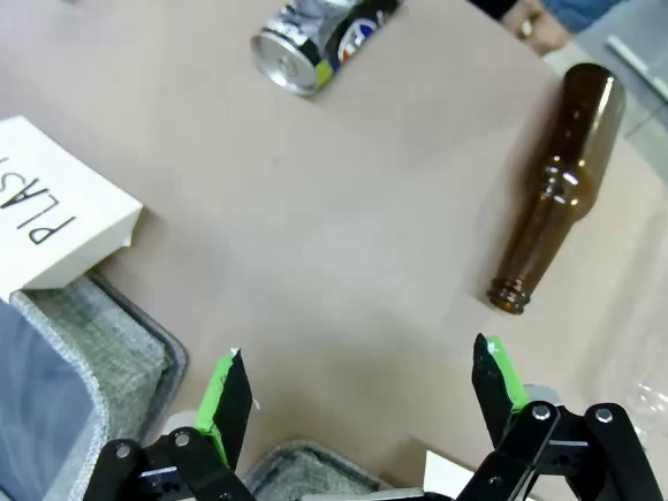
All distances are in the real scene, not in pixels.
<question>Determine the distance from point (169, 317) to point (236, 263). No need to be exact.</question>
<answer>5 centimeters</answer>
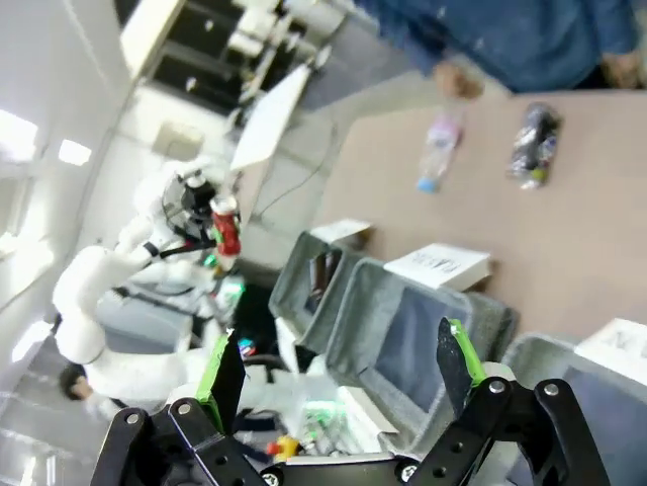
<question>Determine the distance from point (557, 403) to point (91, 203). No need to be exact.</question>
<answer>652 centimeters</answer>
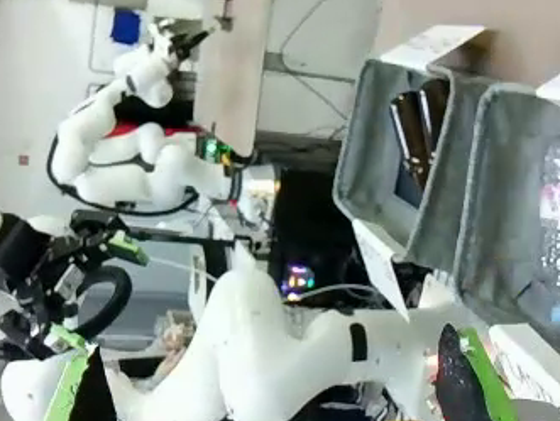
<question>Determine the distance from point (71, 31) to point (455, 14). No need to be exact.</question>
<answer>572 centimeters</answer>
